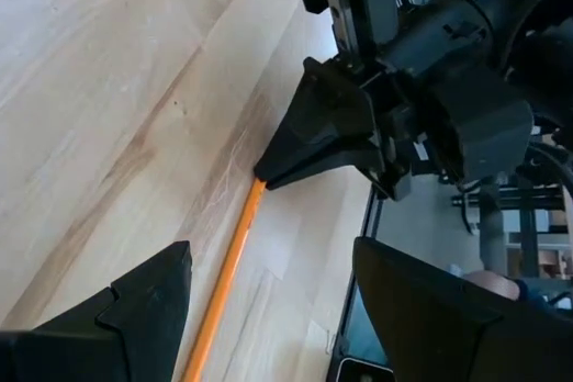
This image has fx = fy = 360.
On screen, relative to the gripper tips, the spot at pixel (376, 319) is lower.
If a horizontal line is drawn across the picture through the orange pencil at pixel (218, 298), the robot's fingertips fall above it.
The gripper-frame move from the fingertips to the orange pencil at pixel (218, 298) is 1 inch to the left, 3 inches down and 3 inches forward.
